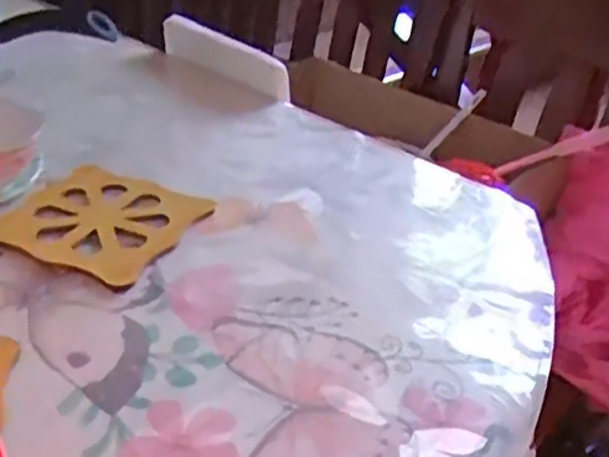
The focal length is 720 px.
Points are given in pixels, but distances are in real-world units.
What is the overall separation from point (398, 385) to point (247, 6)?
3.610ft

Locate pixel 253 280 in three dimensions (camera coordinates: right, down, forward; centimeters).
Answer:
(-3.8, 3.9, 54.0)

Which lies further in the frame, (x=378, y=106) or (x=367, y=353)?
(x=378, y=106)

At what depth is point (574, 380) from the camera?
1.031 metres

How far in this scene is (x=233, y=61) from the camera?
0.868 metres

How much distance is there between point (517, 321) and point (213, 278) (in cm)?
22.2

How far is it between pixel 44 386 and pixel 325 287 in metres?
0.206

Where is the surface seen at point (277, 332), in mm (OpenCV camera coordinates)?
(-19, 70, 491)

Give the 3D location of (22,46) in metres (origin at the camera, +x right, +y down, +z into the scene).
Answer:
(-0.335, -0.216, 0.851)

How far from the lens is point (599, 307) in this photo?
0.990m

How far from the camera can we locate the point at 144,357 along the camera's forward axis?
45.7 cm

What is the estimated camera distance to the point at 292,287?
1.749 ft

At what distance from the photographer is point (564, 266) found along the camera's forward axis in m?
0.980

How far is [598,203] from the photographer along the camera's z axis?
1062mm

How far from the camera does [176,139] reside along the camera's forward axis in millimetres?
697

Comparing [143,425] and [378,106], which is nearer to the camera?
[143,425]

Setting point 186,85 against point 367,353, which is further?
point 186,85

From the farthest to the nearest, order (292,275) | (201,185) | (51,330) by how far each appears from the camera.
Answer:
(201,185)
(292,275)
(51,330)

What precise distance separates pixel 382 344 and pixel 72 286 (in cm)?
22.4

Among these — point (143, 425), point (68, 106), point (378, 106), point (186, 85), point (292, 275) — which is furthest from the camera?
point (378, 106)

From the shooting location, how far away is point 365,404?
1.457 ft

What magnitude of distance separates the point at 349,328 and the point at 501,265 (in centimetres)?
15.3

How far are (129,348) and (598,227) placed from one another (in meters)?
0.800
